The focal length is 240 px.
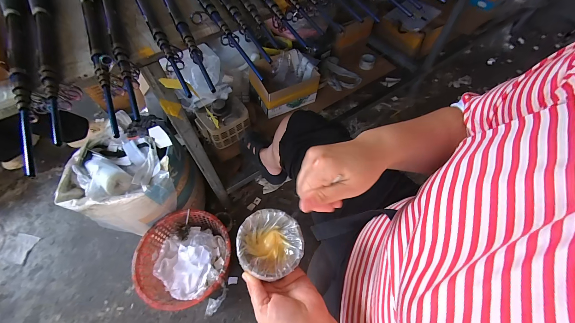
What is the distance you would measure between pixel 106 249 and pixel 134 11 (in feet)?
3.11

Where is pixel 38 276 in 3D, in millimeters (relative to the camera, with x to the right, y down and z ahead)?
(-949, 439, 927)

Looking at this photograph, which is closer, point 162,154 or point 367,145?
point 367,145

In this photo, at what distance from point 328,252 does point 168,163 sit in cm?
52.8

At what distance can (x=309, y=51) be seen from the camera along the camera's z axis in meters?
1.21

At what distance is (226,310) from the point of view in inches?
34.67

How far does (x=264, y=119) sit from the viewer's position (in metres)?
1.15

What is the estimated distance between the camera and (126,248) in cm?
99.5

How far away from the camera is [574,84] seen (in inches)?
7.74

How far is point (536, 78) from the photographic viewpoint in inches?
9.43

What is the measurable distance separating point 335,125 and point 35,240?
4.311 ft

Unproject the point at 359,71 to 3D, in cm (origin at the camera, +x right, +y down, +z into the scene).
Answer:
(39.6, -49.9, 134.1)

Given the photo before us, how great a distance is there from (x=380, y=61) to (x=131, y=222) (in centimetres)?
137.6

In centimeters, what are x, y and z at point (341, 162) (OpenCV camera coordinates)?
(5.3, 0.1, 23.8)

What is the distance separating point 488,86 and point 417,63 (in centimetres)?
65.8

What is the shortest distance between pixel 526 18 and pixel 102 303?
2.93 m

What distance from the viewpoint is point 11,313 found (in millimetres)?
863

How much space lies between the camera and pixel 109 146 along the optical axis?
0.80 m

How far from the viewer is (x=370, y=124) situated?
4.453 ft

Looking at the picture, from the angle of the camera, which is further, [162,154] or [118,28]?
[162,154]

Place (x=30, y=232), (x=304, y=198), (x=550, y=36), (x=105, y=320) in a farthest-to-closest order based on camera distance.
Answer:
(x=550, y=36) > (x=30, y=232) > (x=105, y=320) > (x=304, y=198)

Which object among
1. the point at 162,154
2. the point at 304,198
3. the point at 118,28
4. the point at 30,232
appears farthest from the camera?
the point at 30,232

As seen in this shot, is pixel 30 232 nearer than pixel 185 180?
No
